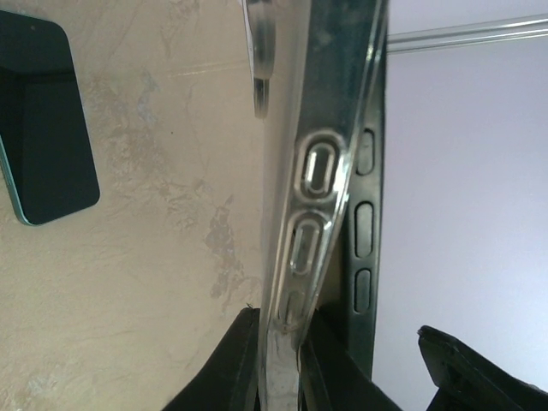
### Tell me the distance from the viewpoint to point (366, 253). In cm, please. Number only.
6.6

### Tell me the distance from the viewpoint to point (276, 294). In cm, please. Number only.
6.3

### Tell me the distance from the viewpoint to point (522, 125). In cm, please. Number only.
64.2

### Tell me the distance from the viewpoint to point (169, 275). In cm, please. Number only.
41.3

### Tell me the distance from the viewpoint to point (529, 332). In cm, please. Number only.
64.5

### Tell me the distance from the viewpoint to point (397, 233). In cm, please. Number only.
71.6

